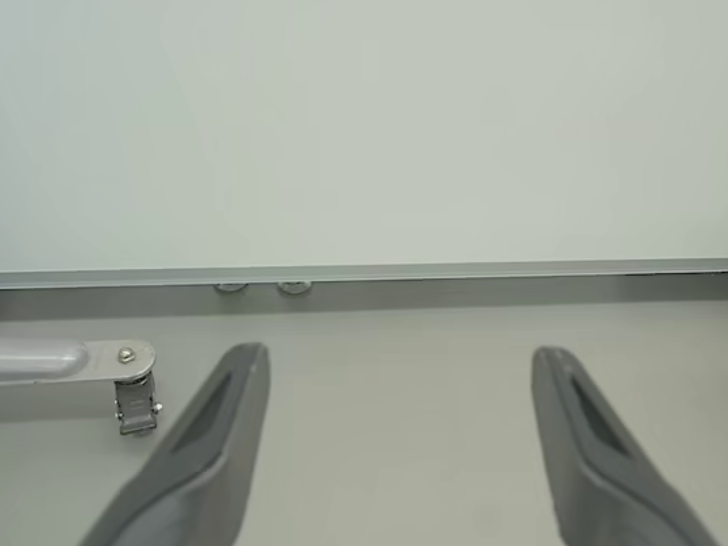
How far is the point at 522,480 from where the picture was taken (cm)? about 57.8 cm
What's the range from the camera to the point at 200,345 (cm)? about 68.4 cm
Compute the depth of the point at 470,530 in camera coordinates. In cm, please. about 53.6 cm
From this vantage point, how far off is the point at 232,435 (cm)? about 8.7 cm
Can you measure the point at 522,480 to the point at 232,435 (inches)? about 21.3 in
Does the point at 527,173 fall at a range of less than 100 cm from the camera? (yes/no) yes
